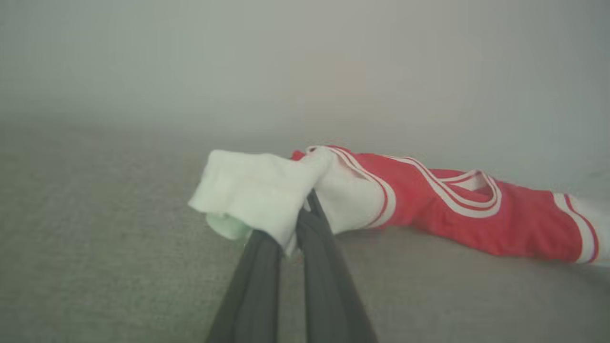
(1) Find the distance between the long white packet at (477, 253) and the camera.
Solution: The camera can't see the long white packet from here.
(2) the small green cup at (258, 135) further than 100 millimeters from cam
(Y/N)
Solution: There isn't a small green cup in this view.
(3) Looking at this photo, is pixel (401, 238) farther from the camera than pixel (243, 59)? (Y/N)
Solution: N
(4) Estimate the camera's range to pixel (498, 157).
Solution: Around 398 millimeters
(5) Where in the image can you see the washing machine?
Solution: I don't see the washing machine anywhere in the frame.
